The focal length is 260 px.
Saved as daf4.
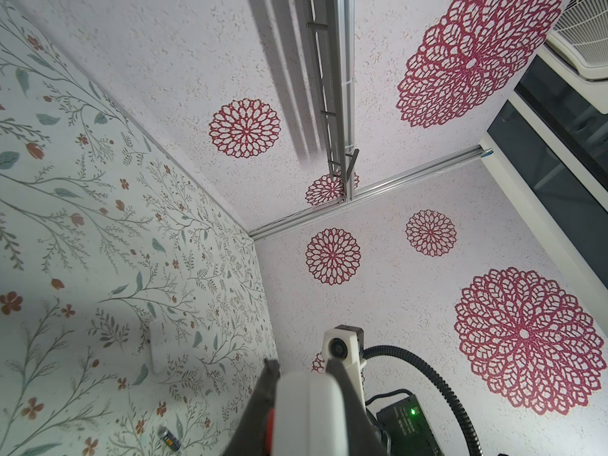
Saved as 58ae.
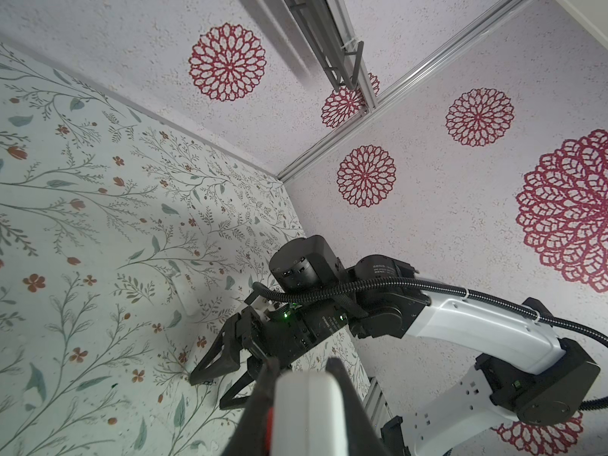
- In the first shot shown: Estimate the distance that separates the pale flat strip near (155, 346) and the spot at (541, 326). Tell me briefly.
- About 103.3cm, straight-line.
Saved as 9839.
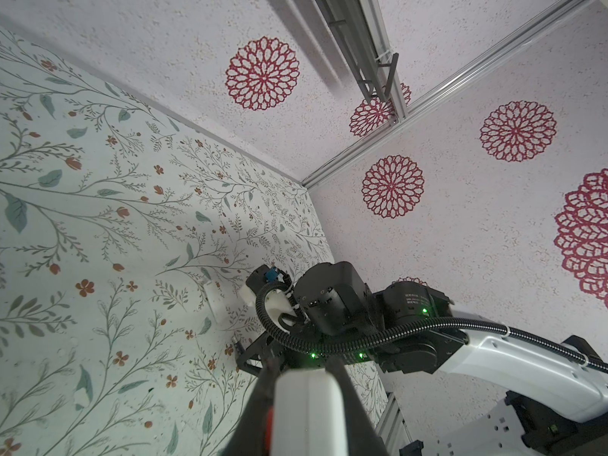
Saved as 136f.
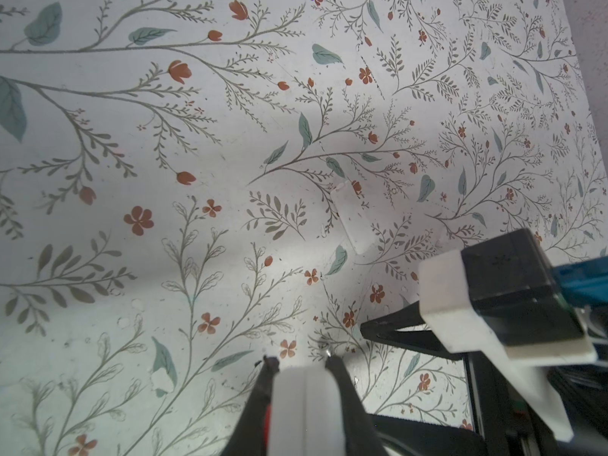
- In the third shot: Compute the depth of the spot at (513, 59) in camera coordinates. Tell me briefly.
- 73.7cm or so.
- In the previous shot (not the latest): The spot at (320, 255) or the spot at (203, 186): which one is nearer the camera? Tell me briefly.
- The closer one is the spot at (203, 186).
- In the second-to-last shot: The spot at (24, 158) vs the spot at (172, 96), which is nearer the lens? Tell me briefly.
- The spot at (24, 158).
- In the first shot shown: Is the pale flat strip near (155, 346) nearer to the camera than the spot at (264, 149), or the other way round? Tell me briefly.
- The pale flat strip near (155, 346) is nearer.
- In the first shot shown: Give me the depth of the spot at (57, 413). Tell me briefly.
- 21.4cm, roughly.
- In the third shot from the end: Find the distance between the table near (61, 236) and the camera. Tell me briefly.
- Depth: 29.2cm.
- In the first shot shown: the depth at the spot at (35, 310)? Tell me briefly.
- About 22.3cm.
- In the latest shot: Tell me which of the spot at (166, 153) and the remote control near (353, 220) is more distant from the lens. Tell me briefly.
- The remote control near (353, 220) is further away.
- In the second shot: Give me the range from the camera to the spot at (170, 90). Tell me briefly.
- I'd estimate 55.0cm.
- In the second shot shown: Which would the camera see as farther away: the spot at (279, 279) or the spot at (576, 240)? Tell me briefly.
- The spot at (576, 240), it's more distant.
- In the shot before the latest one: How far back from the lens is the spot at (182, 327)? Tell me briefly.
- 34.1cm from the camera.
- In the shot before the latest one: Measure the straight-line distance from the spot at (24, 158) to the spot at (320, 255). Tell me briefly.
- Roughly 64.8cm in a straight line.
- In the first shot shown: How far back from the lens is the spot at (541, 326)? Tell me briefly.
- Estimated at 78.0cm.
